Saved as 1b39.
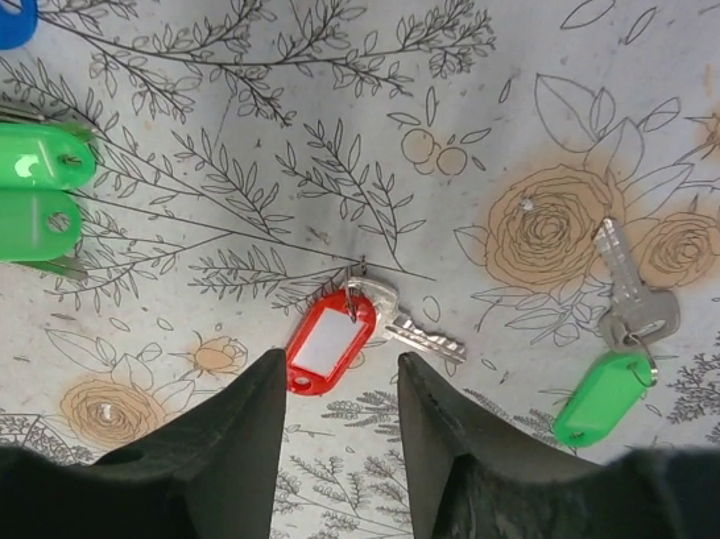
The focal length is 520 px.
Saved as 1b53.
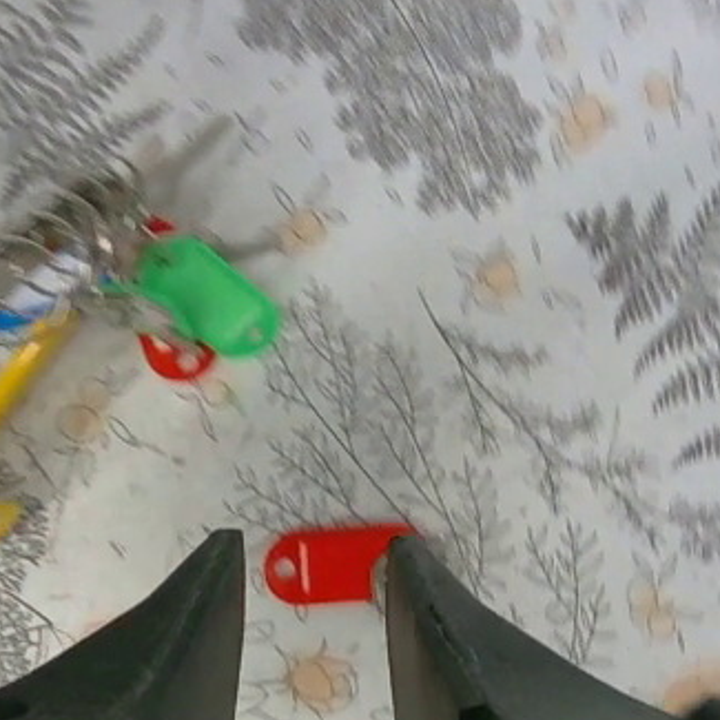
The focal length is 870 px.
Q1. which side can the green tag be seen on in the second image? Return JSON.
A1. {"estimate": "left"}

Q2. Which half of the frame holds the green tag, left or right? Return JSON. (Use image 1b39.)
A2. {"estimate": "right"}

